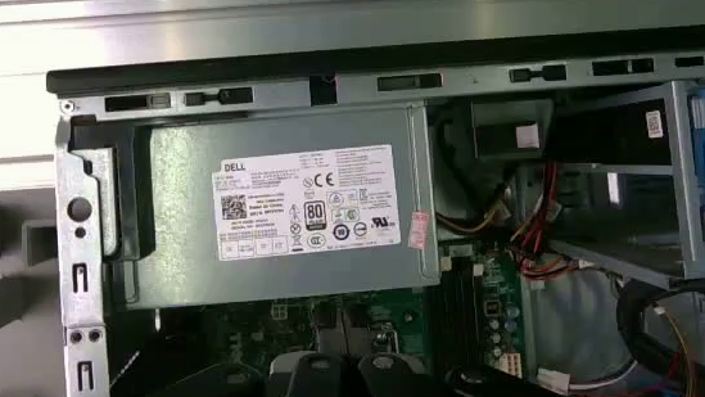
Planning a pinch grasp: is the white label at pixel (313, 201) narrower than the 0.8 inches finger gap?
nope
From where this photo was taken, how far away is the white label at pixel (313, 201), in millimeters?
Approximately 216 millimeters.
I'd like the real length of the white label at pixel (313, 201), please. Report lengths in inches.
Around 3.0 inches, longest side.
